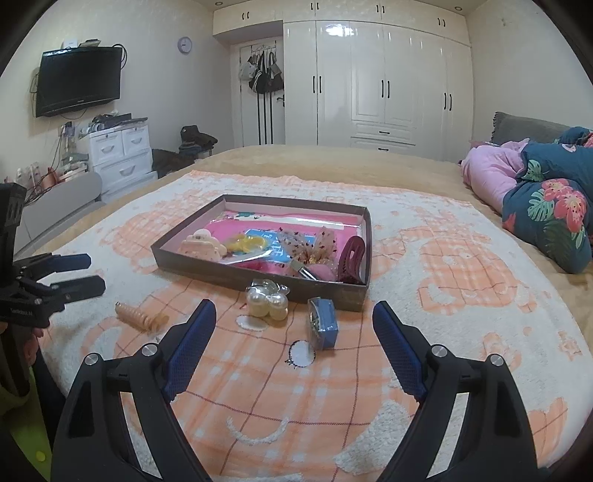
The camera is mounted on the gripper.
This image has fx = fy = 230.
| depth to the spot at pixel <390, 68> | 184.3cm. |
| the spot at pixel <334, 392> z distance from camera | 15.4cm. |
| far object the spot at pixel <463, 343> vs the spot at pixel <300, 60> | The spot at pixel <300, 60>. |
